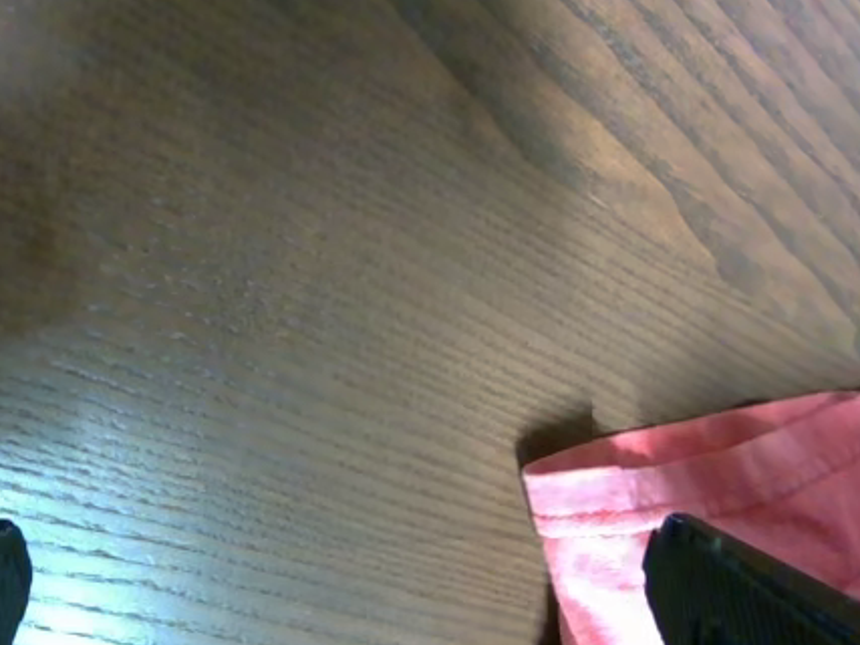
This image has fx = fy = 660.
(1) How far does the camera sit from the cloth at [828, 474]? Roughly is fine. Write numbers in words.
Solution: Twenty-four centimetres
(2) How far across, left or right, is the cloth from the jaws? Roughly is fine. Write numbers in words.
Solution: Nineteen centimetres right
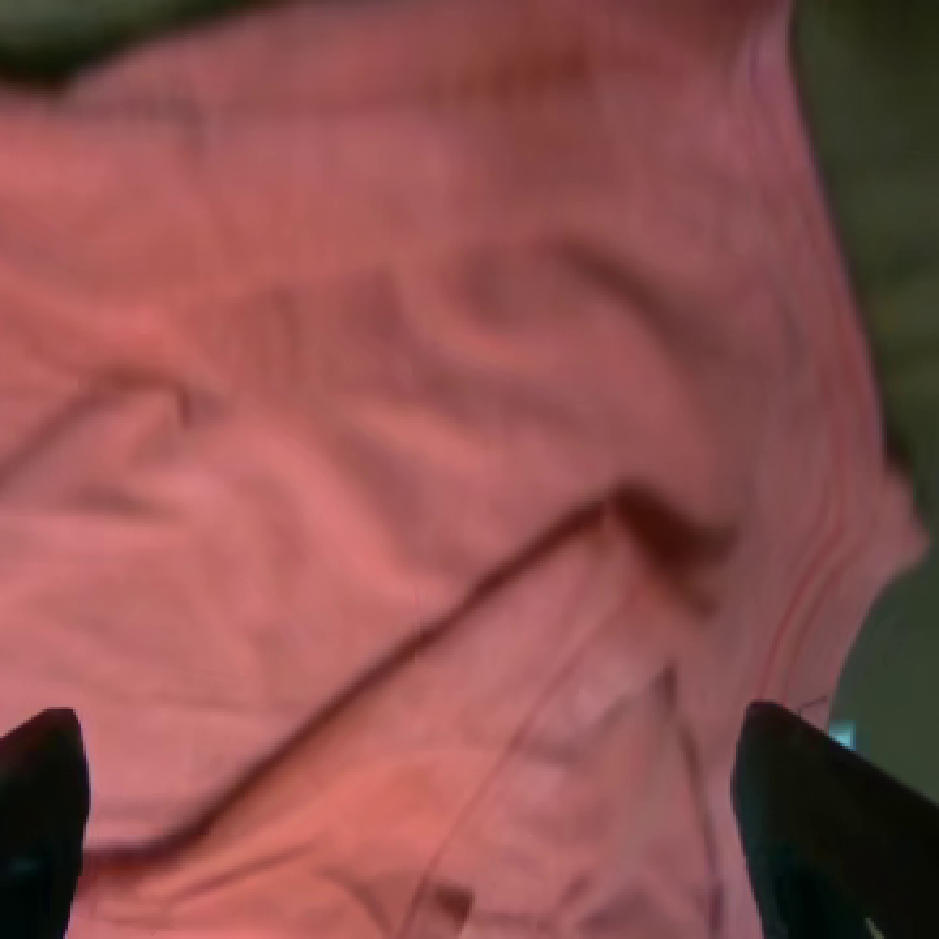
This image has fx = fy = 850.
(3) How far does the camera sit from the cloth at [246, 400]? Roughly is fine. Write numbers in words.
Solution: Twenty-four centimetres
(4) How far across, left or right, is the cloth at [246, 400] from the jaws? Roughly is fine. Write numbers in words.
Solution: Five centimetres left
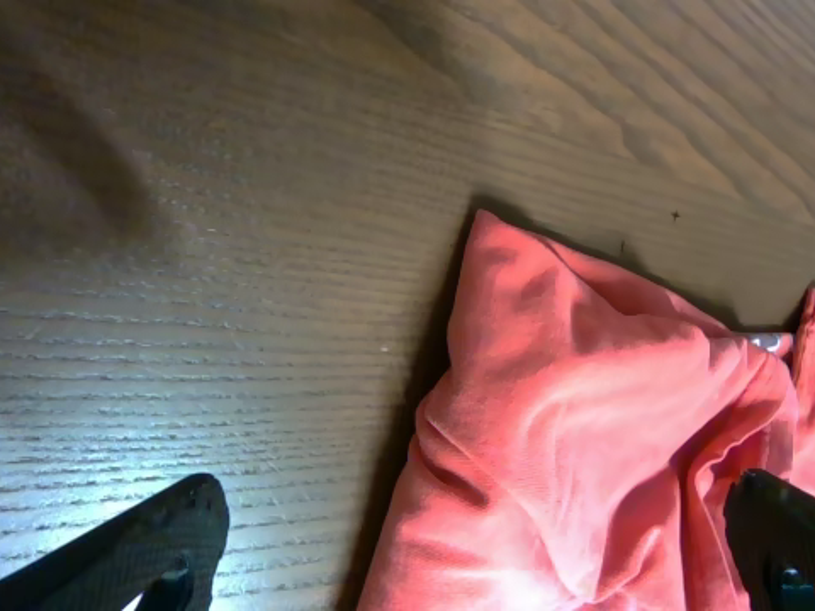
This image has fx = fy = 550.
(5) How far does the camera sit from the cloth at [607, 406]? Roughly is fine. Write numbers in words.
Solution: Twenty centimetres
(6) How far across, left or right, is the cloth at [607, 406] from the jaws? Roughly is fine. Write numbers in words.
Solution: Five centimetres right
